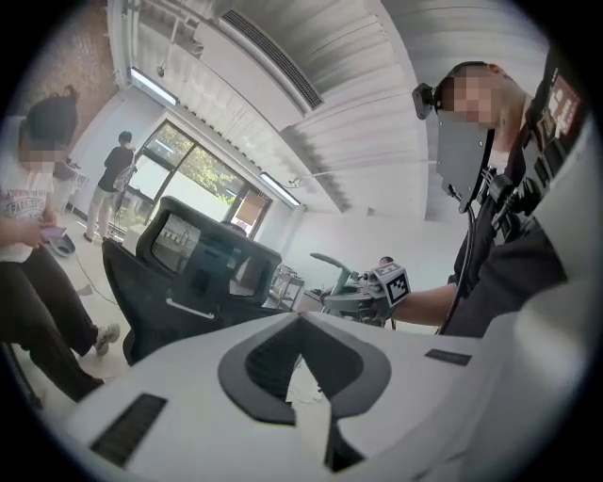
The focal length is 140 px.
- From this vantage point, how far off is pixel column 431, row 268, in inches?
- 97.2 in
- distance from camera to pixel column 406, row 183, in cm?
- 239.2 cm
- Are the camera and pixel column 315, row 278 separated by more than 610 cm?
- No
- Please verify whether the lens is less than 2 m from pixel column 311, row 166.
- No
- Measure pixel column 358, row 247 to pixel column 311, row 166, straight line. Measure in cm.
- 239.8 cm
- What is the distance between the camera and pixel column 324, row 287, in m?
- 3.812 m
